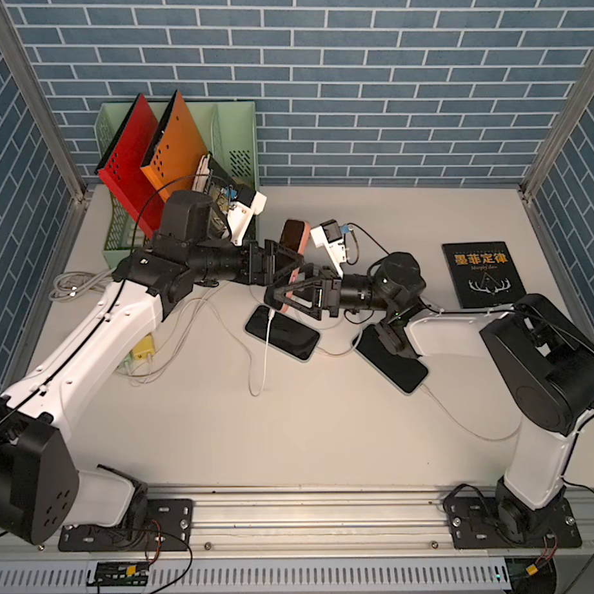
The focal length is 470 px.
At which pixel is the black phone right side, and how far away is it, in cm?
(407, 372), 90.8 cm
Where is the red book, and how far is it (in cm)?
(137, 145), 87.8 cm
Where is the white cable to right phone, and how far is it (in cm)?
(422, 384), 89.8 cm
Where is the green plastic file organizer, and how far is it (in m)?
(229, 134), 1.075 m
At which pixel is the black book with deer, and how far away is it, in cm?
(482, 273), 105.5 cm
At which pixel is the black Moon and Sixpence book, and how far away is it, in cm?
(222, 185), 99.9 cm
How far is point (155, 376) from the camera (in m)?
0.906
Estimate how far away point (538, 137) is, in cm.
115.8
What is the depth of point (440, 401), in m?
0.884
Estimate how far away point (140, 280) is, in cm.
56.3
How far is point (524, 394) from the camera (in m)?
0.520
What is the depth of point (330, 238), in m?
0.750
